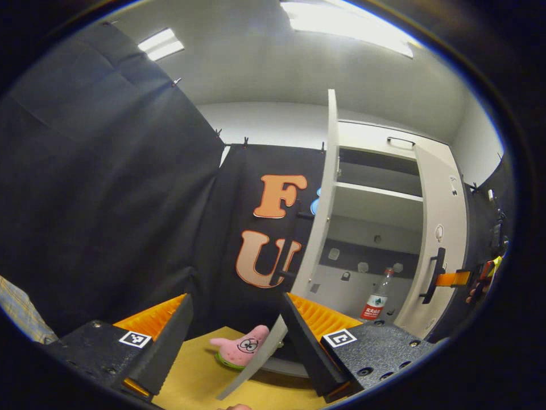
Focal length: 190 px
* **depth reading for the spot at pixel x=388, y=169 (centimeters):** 56.7
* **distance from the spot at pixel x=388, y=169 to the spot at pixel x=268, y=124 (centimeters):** 180.8
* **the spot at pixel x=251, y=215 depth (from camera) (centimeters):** 98.4
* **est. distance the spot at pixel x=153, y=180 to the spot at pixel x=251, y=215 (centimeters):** 55.1
